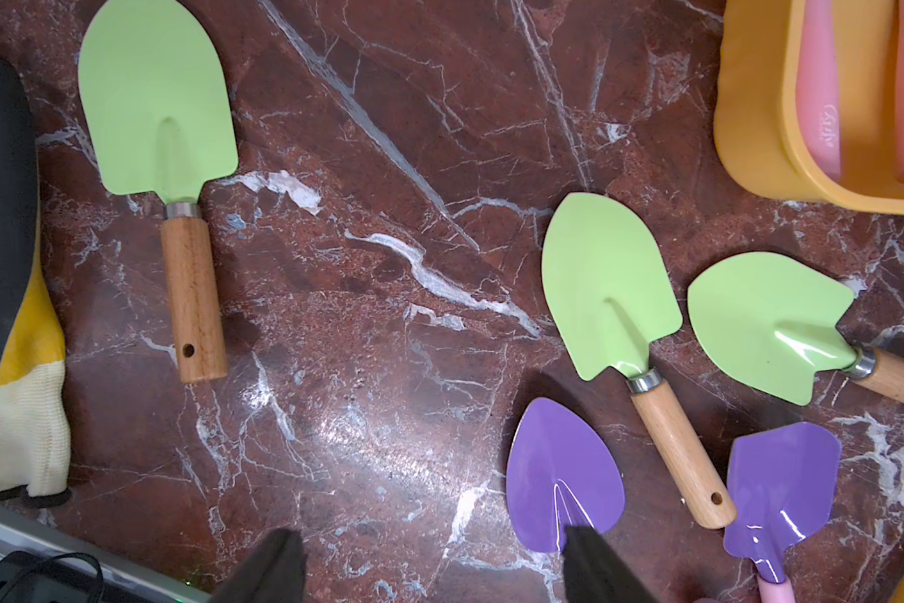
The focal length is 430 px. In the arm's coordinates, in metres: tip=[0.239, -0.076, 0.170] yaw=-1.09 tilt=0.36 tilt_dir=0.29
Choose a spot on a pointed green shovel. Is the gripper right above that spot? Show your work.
Pointed green shovel: at (153, 93)
Spot straight below the gripper: (411, 361)
Error right in the image: about -0.135 m
Error up in the image: about 0.139 m
Image right, in the arm's axes = (cos(yaw), sin(yaw)) = (cos(-1.09), sin(-1.09)) = (0.462, -0.887)
Image up, in the arm's axes = (-sin(yaw), cos(yaw)) = (0.887, 0.462)
Move = error right * image right + error up * image up = -0.135 * (0.462, -0.887) + 0.139 * (0.887, 0.462) = (0.061, 0.184) m
Target = tip + move = (0.239, -0.076) + (0.061, 0.184) = (0.300, 0.108) m
Distance to move = sqrt(0.061^2 + 0.184^2) = 0.194 m
Lined up (within 0.02 m)? 0.194 >= 0.02, so no
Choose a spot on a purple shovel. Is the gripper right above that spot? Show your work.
Purple shovel: at (563, 477)
Spot straight below the gripper: (411, 361)
Error right in the image: about 0.091 m
Error up in the image: about -0.066 m
Image right, in the arm's axes = (cos(yaw), sin(yaw)) = (cos(-1.09), sin(-1.09)) = (0.462, -0.887)
Image up, in the arm's axes = (-sin(yaw), cos(yaw)) = (0.887, 0.462)
Move = error right * image right + error up * image up = 0.091 * (0.462, -0.887) + (-0.066) * (0.887, 0.462) = (-0.017, -0.111) m
Target = tip + move = (0.239, -0.076) + (-0.017, -0.111) = (0.222, -0.187) m
Distance to move = sqrt((-0.017)^2 + (-0.111)^2) = 0.112 m
Lined up (within 0.02 m)? 0.112 >= 0.02, so no
